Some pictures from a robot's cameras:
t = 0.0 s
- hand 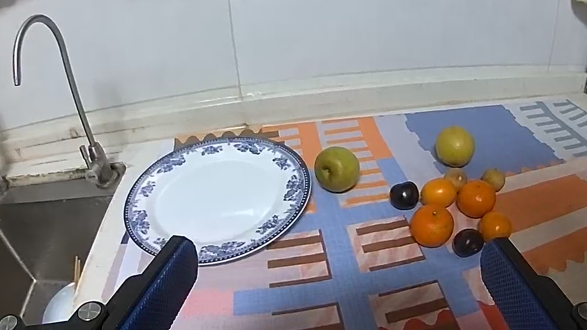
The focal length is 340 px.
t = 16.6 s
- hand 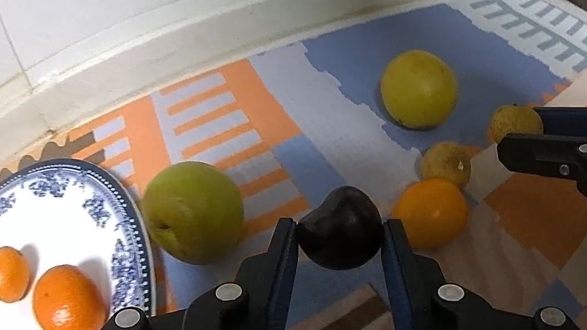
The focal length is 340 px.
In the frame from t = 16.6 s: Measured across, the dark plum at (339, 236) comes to 29 mm.
